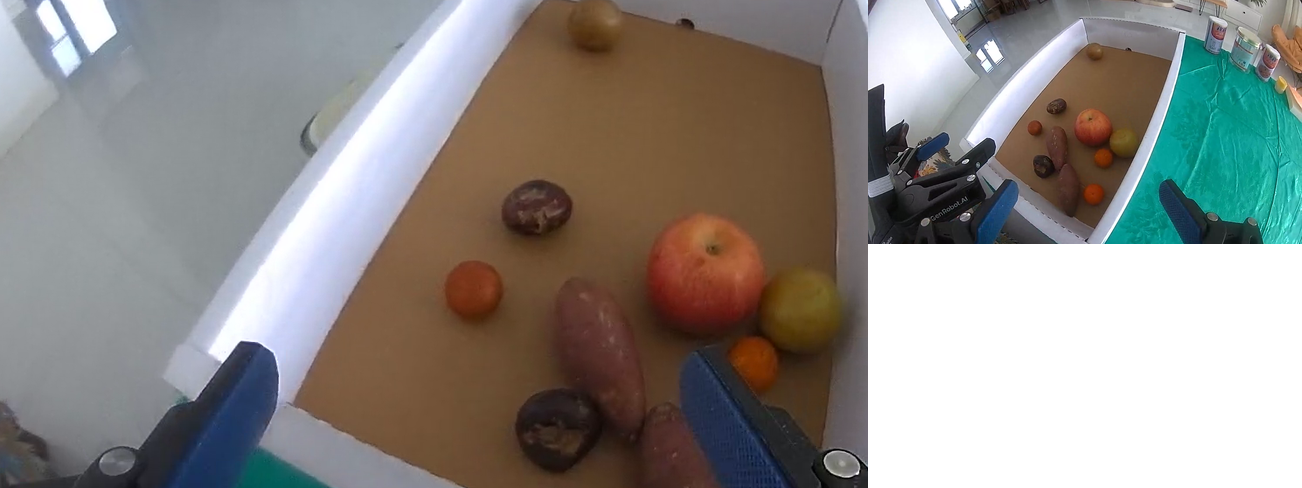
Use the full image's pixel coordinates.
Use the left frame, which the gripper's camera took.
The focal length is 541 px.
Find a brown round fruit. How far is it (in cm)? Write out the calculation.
Position in the image: (593, 22)
Edges: (566, 23), (623, 23)
Size in pixels = 623 − 566 = 57 px
Real size ≈ 4.7 cm
Distance = focal length × real size ÷ size in pixels = 541 × 4.7 ÷ 57 = 44.6 cm
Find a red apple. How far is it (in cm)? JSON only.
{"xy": [705, 274], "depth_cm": 26.2}
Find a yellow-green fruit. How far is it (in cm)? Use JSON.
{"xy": [798, 309], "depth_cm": 24.9}
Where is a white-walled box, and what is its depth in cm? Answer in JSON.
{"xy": [342, 182], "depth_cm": 27.6}
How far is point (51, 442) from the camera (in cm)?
76.0
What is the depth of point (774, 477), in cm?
6.5
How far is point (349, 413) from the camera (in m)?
0.270
